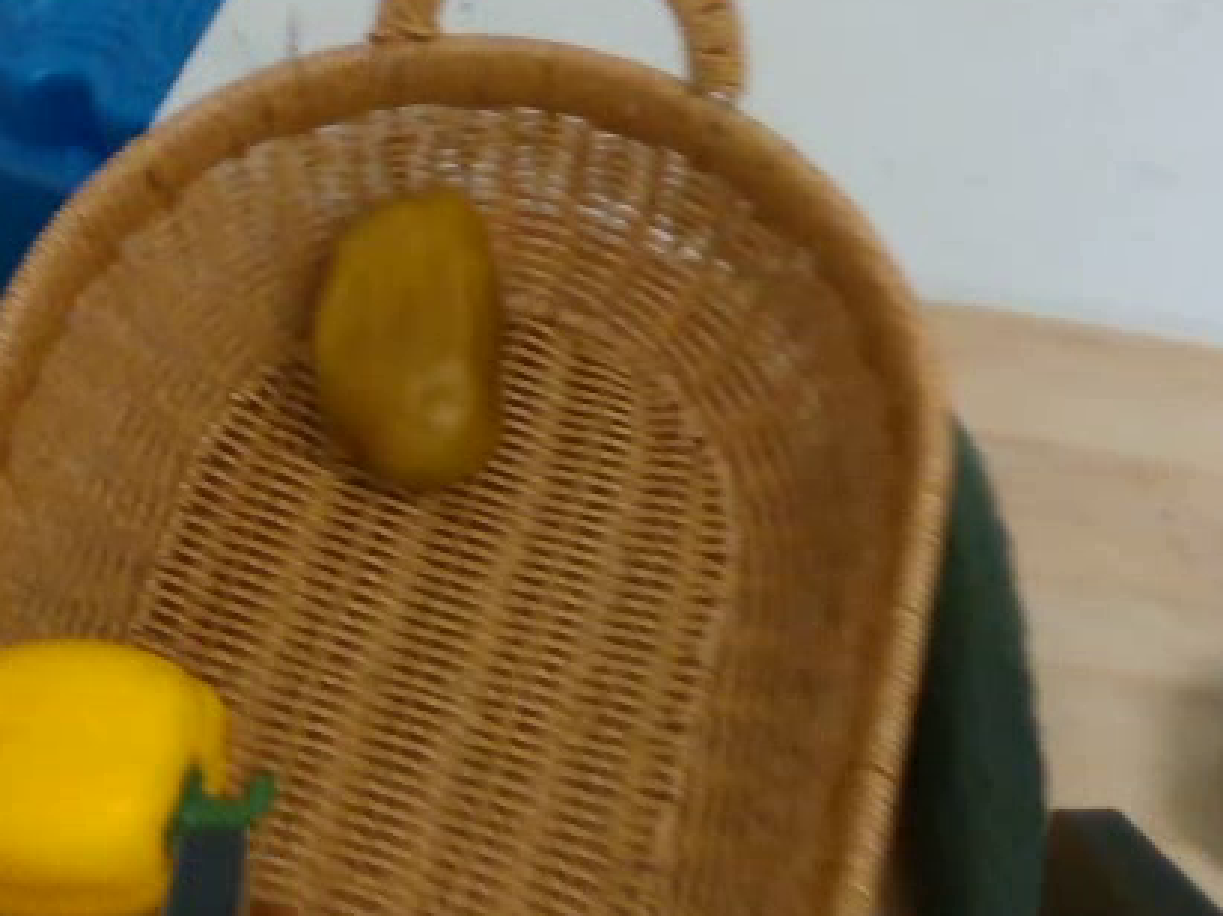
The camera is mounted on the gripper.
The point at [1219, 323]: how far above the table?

around 0 mm

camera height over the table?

around 494 mm

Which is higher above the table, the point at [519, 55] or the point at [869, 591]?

the point at [519, 55]

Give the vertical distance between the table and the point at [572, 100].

around 75 mm

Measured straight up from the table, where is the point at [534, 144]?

around 58 mm

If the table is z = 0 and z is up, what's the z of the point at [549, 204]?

around 40 mm

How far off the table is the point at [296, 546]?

around 18 mm

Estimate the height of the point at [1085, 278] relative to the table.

around 0 mm

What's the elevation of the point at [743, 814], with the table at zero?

around 16 mm

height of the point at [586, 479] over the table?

around 17 mm

